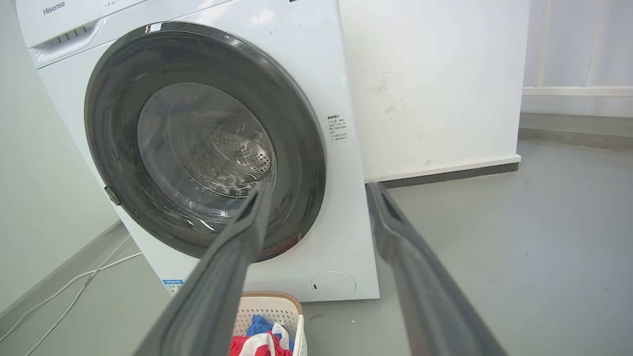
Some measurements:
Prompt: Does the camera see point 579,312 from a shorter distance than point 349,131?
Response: Nope.

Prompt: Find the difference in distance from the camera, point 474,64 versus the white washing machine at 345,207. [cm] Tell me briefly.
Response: With the white washing machine at 345,207 set to zero depth, point 474,64 sits at 37.3 cm.

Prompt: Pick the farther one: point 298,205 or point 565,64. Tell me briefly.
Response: Out of point 298,205 and point 565,64, the one further from the camera is point 565,64.

